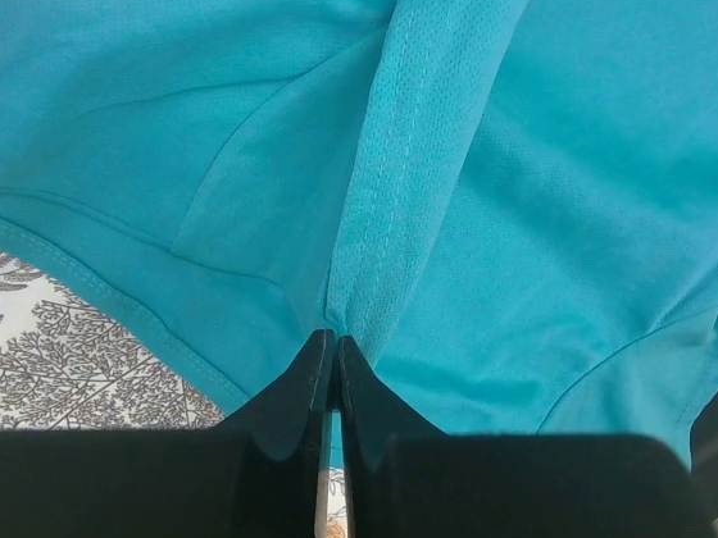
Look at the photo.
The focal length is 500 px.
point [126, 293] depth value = 18.9 cm
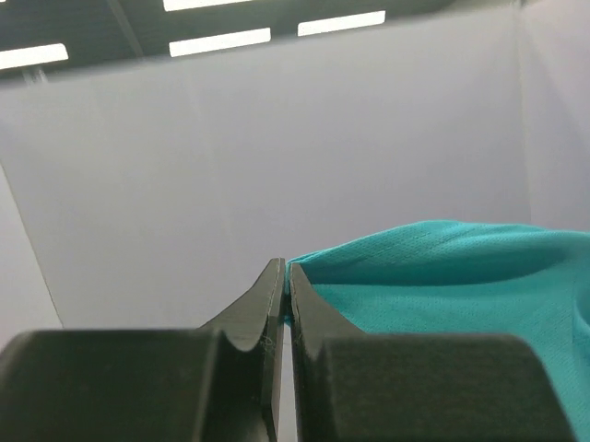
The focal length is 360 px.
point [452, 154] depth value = 92.0 cm
